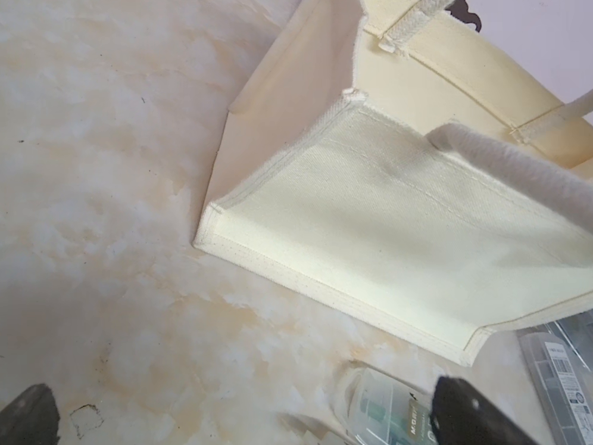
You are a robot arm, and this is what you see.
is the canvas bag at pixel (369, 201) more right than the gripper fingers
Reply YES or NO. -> YES
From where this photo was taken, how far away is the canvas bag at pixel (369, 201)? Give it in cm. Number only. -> 19.8
